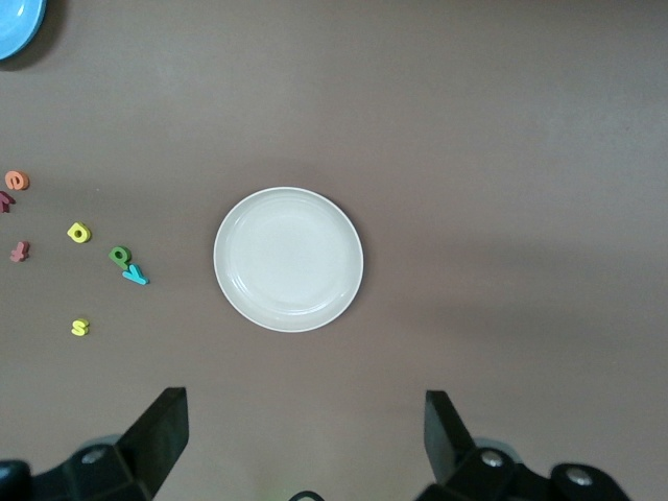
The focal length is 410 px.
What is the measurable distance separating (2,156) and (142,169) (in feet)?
0.647

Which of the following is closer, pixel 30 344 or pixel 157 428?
pixel 157 428

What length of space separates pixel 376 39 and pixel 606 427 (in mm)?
622

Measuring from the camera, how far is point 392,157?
511 mm

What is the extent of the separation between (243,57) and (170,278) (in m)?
0.313

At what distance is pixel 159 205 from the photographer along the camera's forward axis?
54.9 centimetres

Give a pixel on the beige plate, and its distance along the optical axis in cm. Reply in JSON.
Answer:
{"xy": [289, 260], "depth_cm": 55.0}

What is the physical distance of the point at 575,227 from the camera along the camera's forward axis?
516 millimetres

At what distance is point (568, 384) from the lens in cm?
56.9

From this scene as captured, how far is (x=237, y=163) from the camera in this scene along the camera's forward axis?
527mm

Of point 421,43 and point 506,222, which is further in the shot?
point 506,222

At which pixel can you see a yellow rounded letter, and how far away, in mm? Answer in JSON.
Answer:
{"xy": [79, 233], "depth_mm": 567}

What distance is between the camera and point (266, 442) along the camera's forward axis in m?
0.631

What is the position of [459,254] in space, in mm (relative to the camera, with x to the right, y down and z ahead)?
(163, 3, 535)

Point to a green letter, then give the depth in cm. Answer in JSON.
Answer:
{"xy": [120, 256], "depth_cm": 57.2}

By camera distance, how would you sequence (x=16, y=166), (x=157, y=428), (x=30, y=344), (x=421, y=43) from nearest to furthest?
(x=157, y=428)
(x=421, y=43)
(x=16, y=166)
(x=30, y=344)

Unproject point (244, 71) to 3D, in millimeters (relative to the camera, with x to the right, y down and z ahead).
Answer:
(-114, -224, 499)

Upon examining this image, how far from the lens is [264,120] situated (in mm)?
512

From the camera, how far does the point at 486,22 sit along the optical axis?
467 millimetres

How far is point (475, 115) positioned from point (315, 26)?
0.221 m
